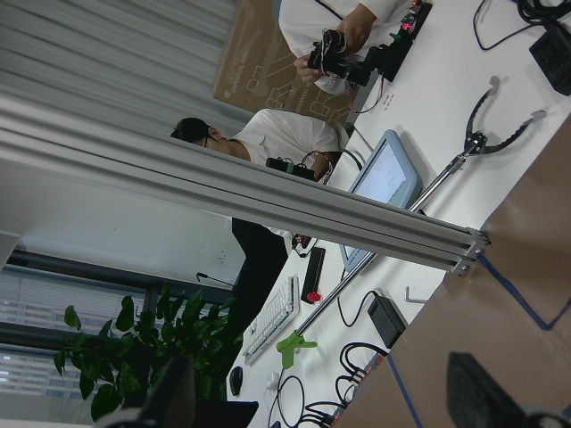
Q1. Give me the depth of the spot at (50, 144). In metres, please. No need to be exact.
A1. Roughly 0.39 metres

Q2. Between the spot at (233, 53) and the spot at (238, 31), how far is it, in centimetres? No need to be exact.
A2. Roughly 14 centimetres

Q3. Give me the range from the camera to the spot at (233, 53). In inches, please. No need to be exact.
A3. Roughly 107 inches

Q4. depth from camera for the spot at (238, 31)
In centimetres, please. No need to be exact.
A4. Roughly 267 centimetres

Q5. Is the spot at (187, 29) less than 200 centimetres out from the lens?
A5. No

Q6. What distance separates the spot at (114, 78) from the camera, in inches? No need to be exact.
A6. Roughly 122 inches

